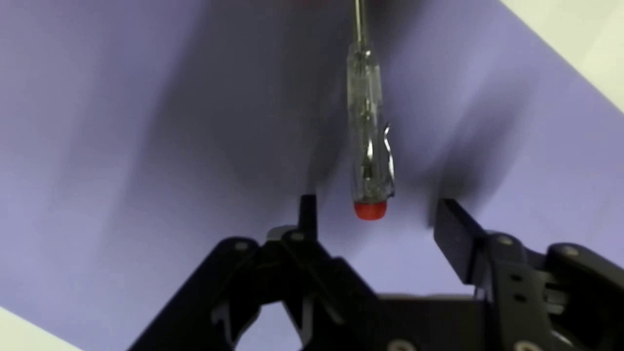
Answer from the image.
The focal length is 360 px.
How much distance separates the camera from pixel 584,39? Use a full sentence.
The distance from the camera to pixel 584,39 is 161 mm.
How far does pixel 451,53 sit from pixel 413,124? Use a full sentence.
From pixel 413,124 to pixel 451,53 it is 35 mm.
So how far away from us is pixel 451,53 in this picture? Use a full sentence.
Pixel 451,53 is at a depth of 161 mm.
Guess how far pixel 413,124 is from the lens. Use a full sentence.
The camera sees pixel 413,124 at a depth of 168 mm.
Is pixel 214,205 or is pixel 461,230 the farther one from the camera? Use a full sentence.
Of pixel 214,205 and pixel 461,230, the more distant from the viewpoint is pixel 214,205.
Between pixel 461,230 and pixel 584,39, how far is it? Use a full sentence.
Pixel 584,39 and pixel 461,230 are 107 mm apart.
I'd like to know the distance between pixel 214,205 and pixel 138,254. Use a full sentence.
The 3D distance between pixel 214,205 and pixel 138,254 comes to 48 mm.
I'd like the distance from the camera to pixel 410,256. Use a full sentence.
The estimated depth of pixel 410,256 from the camera is 186 mm.
